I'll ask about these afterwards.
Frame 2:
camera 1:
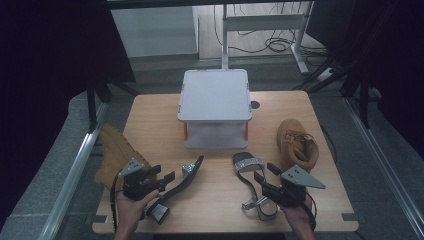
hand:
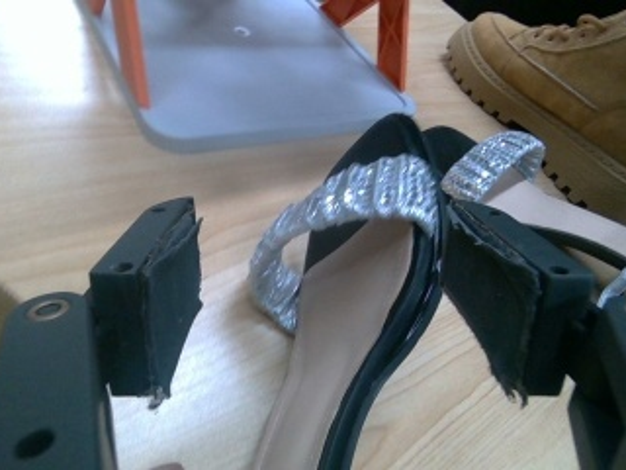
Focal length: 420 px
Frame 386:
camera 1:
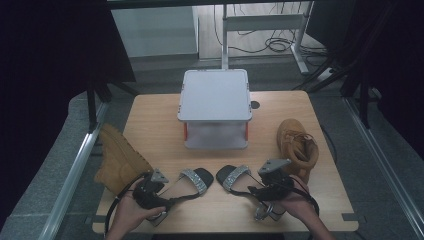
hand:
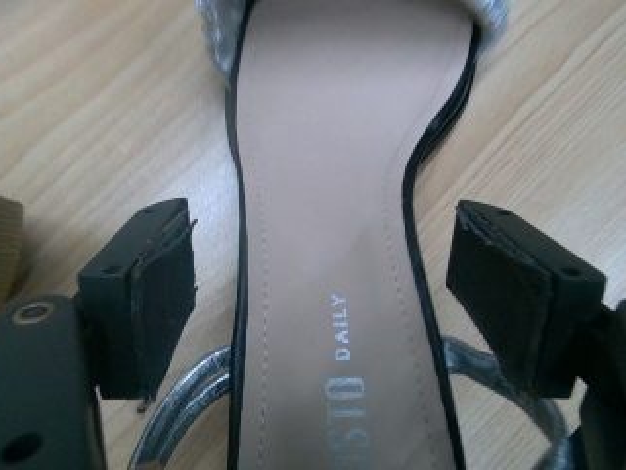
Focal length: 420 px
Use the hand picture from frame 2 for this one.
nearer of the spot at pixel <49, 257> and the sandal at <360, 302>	the sandal at <360, 302>
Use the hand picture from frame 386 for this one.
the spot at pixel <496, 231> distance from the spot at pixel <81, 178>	13.3 centimetres
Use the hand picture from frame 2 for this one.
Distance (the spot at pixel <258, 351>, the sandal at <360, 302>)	6.3 centimetres
